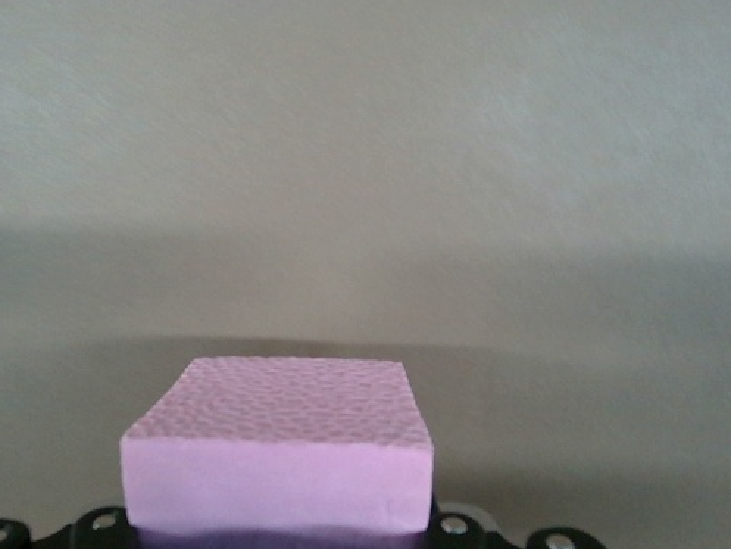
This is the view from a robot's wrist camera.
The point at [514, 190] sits 21 cm from the camera.
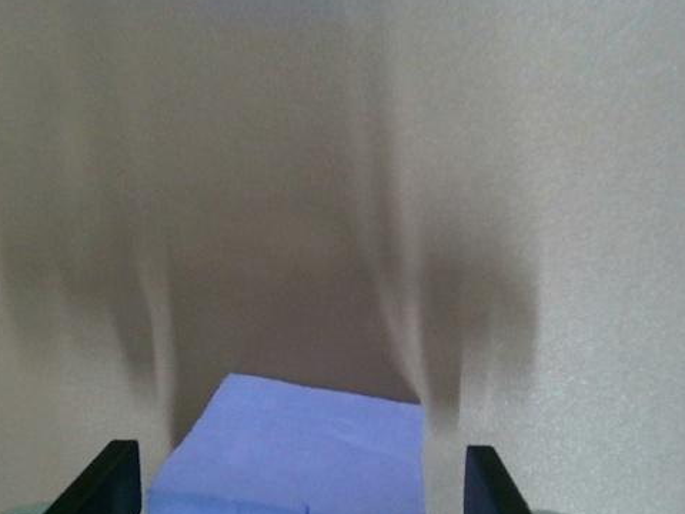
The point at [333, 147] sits 16 cm from the camera.
